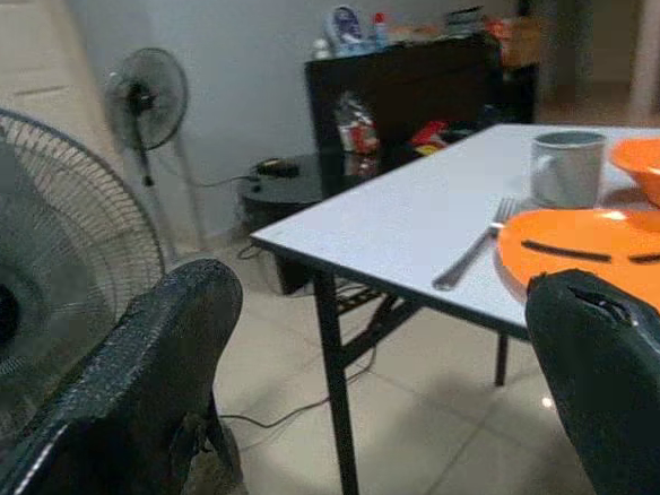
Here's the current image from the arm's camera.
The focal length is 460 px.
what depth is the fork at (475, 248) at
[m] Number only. 0.469
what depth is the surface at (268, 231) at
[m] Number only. 0.593
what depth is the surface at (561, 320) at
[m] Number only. 0.080
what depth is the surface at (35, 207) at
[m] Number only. 0.512
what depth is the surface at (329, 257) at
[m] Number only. 0.512
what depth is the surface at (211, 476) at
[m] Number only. 0.661
